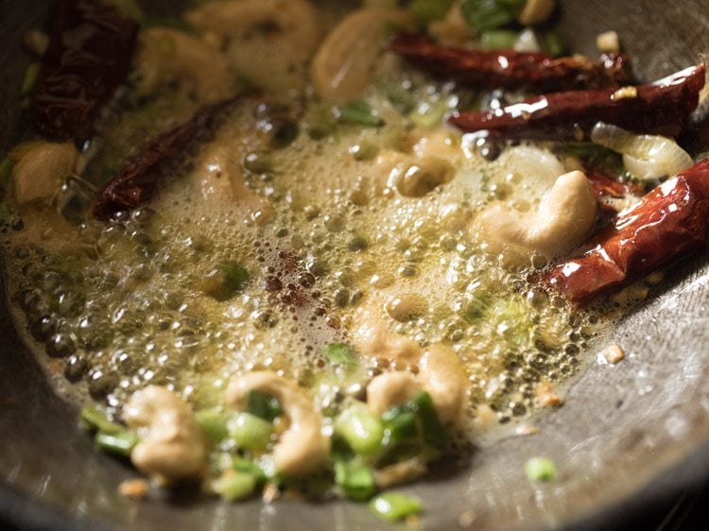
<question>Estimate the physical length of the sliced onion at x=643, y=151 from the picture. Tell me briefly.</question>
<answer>It comes to about 2.2 centimeters.</answer>
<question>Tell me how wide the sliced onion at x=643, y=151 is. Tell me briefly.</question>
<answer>It measures about 0.9 centimeters.</answer>
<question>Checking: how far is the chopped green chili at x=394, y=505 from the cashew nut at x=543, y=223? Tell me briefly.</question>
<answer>The distance is about 6.8 centimeters.</answer>
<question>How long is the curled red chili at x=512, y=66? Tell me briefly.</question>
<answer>Somewhere around 5.5 centimeters.</answer>
